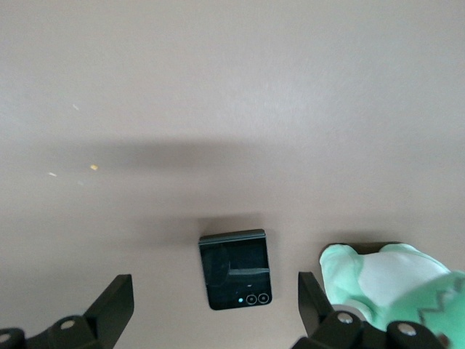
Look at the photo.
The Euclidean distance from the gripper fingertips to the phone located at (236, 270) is 5.4 inches.
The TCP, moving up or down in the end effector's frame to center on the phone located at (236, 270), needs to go 2.1 inches down.
